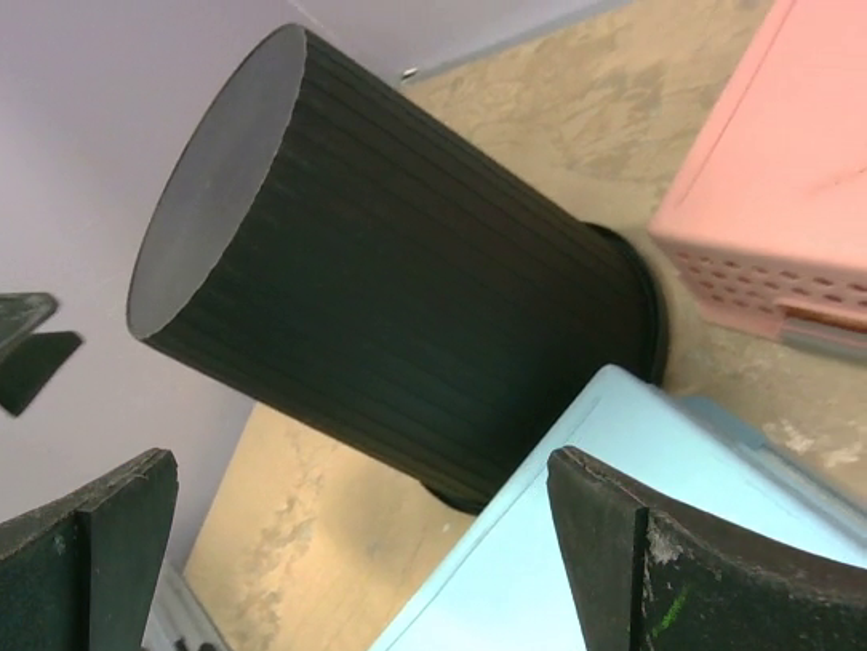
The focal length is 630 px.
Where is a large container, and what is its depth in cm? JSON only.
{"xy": [343, 263], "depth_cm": 28.6}
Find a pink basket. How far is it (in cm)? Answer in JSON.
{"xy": [759, 223], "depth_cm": 28.8}
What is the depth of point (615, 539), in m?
0.109
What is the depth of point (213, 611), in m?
0.723
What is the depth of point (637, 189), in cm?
45.9
